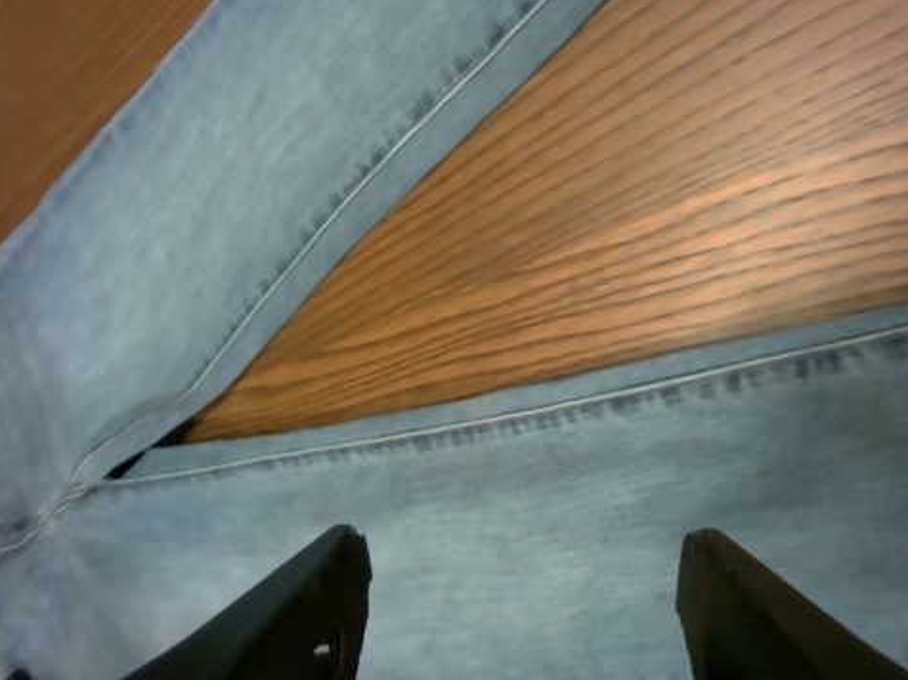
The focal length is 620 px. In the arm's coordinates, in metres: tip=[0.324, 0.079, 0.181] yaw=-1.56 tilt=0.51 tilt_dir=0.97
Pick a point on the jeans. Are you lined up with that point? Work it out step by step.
Jeans: pixel (899, 442)
Going straight down, the gripper lands at: (712, 358)
Offset right in the picture ≈ 0.072 m
Offset up in the picture ≈ -0.027 m
Picture right, in the arm's axes = (cos(yaw), sin(yaw)) = (cos(-1.56), sin(-1.56)) = (0.011, -1.000)
Picture up, in the arm's axes = (-sin(yaw), cos(yaw)) = (1.000, 0.011)
Move = offset right × picture right + offset up × picture up = 0.072 × (0.011, -1.000) + (-0.027) × (1.000, 0.011) = (-0.026, -0.072) m
New position = tip + move = (0.324, 0.079) + (-0.026, -0.072) = (0.298, 0.007) m
Distance to move = √((-0.026)² + (-0.072)²) = 0.077 m
Lined up (within 0.02 m)? 0.077 ≥ 0.02, so no
